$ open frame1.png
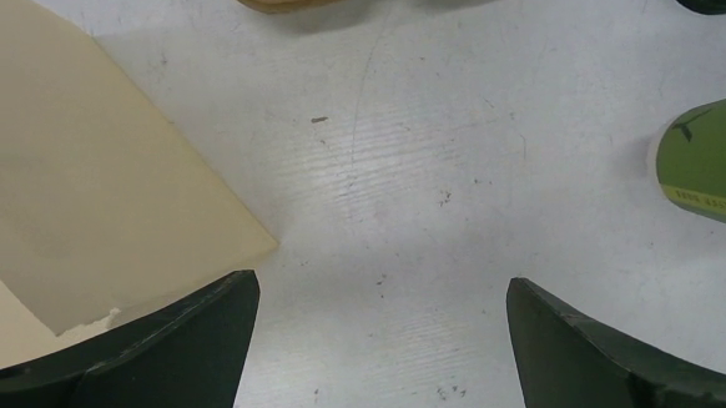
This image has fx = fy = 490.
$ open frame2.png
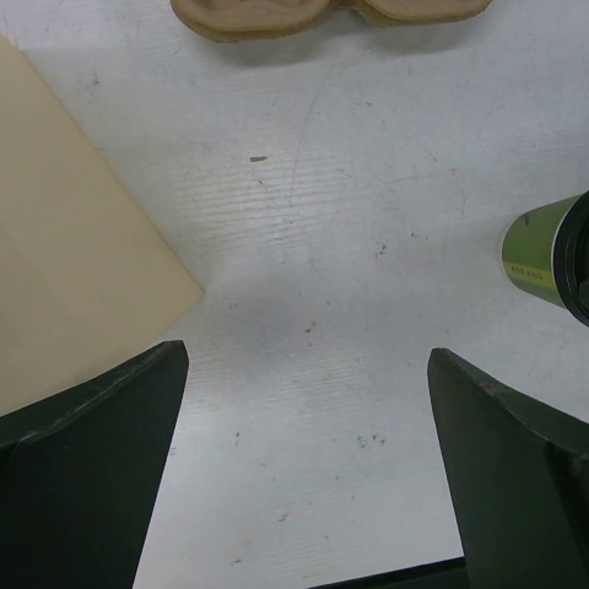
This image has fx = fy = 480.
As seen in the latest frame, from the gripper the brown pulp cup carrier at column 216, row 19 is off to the left.
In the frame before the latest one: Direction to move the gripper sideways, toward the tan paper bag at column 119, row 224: left.
